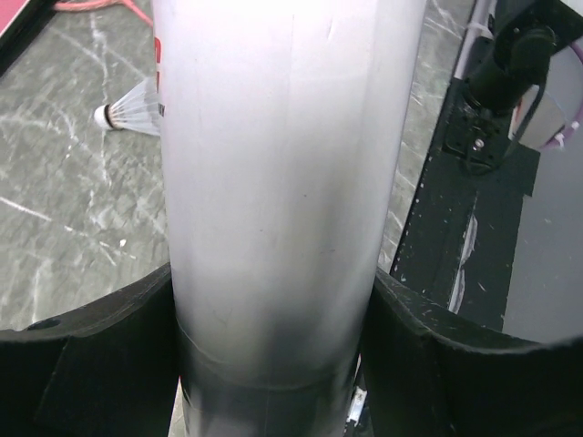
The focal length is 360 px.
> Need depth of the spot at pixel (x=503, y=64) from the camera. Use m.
Around 0.368 m
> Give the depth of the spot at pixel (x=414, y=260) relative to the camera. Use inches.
Around 14.3 in
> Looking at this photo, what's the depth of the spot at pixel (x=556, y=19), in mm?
Around 313 mm
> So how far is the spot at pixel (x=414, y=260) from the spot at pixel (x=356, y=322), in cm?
Around 28.9 cm
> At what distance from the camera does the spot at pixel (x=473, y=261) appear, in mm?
Around 365 mm
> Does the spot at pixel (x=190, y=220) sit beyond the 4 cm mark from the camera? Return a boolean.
True
